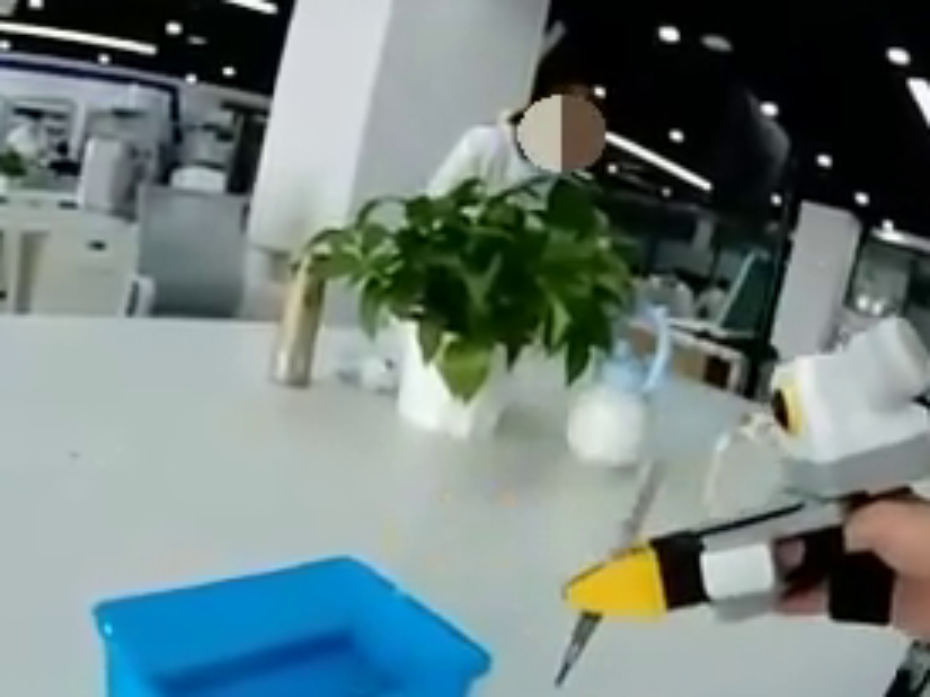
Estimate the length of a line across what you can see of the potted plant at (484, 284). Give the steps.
Actual size ≈ 27.2 cm
Endpoints: (407, 330), (602, 214)
Apparent size = √((602 − 407)² + (330 − 214)²) = 227 px
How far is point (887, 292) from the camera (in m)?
4.734
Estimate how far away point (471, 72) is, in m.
3.168
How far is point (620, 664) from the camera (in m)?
0.459
